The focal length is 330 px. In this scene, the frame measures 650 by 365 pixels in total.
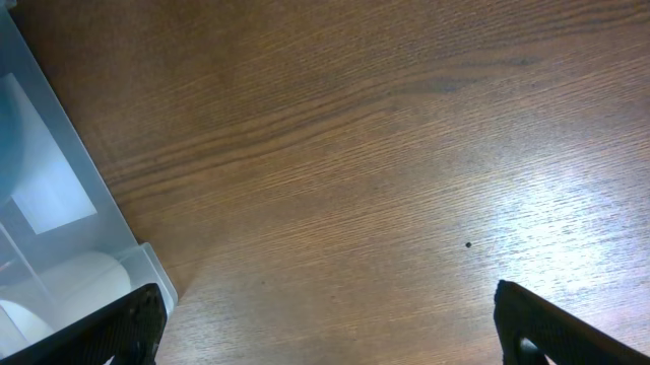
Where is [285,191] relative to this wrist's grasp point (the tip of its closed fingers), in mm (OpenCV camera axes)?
(-29, -27, 173)

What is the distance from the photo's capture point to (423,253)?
27.4 centimetres

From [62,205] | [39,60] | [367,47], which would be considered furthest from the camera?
[62,205]

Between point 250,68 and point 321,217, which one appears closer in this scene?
point 250,68

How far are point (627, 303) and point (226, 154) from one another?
1.150 ft

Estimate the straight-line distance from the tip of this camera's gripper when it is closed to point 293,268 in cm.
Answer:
20.0

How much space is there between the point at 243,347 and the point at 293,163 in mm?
195

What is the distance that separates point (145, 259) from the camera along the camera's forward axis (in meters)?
0.296

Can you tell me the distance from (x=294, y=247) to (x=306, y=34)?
0.169 m

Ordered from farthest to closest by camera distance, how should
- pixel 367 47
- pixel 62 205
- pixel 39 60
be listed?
1. pixel 62 205
2. pixel 39 60
3. pixel 367 47

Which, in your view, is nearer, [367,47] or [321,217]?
[367,47]

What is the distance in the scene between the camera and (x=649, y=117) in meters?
0.227

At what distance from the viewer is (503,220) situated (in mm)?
259

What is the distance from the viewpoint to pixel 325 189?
0.265m

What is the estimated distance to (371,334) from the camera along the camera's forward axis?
0.303 meters

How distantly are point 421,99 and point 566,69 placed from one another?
9.7cm

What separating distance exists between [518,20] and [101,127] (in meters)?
0.321

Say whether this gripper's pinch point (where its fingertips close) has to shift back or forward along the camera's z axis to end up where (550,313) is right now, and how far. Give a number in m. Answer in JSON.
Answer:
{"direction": "back", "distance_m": 0.022}

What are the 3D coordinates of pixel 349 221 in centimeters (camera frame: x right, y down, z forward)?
(2.3, 3.3, 27.1)

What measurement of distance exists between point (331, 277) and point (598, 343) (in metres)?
0.236

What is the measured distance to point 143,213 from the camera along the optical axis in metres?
0.287

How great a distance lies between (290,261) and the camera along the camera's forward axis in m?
0.287

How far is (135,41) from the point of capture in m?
0.243

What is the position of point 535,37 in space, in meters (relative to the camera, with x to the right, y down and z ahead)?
(0.143, -0.097, 0.219)

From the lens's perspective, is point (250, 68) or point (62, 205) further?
point (62, 205)

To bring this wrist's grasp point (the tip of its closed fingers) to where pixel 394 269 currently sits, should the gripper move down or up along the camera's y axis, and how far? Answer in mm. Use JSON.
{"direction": "down", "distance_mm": 40}

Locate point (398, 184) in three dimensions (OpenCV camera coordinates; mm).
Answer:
(60, 2, 258)
